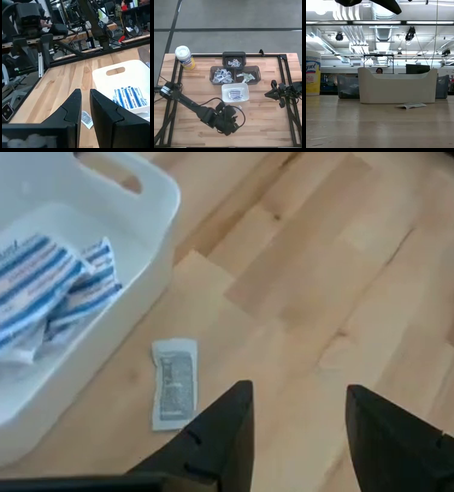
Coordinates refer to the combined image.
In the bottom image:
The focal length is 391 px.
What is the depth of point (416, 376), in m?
0.301
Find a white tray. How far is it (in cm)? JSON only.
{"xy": [141, 202], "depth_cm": 26.2}
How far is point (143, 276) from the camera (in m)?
0.238
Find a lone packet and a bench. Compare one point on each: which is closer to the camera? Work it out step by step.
Lone packet: pixel (173, 383), depth ≈ 26.2 cm
Bench: pixel (387, 269), depth ≈ 34.2 cm
Compare the depths: 26.2 < 34.2
Closer: lone packet
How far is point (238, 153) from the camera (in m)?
0.369
